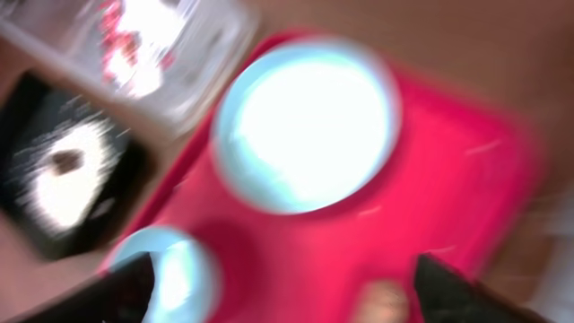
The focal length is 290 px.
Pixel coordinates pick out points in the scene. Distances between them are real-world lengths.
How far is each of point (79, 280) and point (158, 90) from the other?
261 millimetres

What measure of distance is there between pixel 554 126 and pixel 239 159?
0.974 ft

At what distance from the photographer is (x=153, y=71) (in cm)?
38.4

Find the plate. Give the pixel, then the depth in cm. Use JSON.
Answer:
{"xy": [310, 121], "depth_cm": 31.5}

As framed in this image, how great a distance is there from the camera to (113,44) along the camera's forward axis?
1.418 ft

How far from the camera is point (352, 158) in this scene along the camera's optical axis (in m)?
0.290

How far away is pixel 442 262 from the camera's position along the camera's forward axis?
9.77 inches

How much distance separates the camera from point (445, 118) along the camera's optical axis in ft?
0.906

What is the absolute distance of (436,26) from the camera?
0.999 ft

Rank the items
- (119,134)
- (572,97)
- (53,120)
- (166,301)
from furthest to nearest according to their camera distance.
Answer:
(53,120), (119,134), (166,301), (572,97)

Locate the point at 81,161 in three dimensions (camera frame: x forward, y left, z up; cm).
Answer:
(40.6, 28.6, -0.1)

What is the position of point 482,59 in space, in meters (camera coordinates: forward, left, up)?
(0.282, -0.195, 0.099)

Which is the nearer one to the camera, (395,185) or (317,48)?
(395,185)

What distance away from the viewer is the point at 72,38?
483mm

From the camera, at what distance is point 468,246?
24.4cm

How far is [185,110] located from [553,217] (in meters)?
0.387

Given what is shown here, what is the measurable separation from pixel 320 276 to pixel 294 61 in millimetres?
233

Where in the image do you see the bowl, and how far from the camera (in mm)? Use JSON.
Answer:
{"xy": [175, 268], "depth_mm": 317}

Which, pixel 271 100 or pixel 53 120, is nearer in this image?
pixel 271 100
